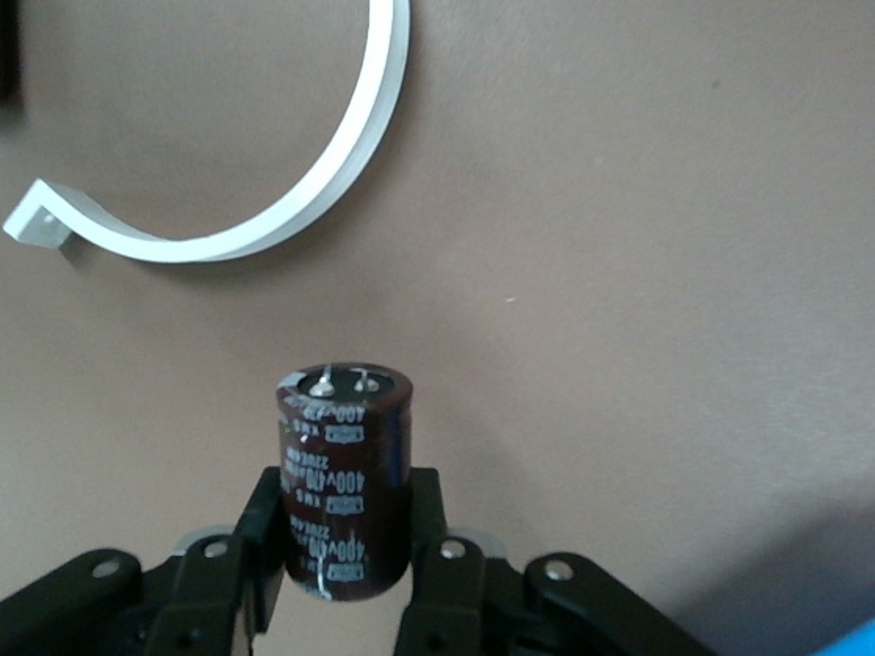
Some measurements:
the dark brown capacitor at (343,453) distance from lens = 12.0 cm
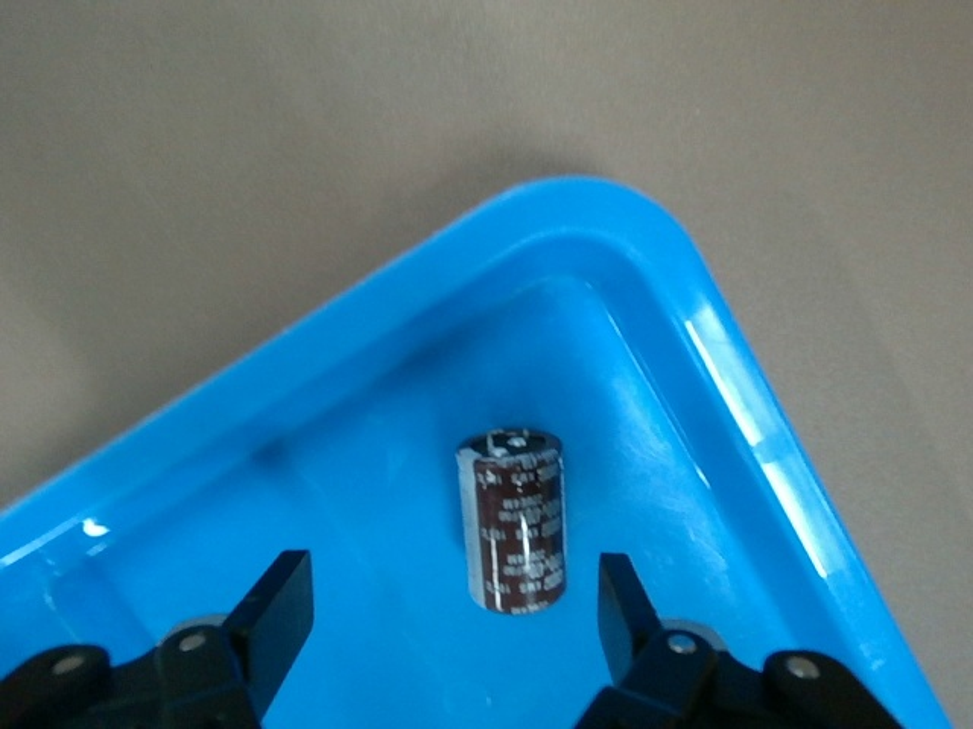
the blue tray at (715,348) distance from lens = 14.4 cm
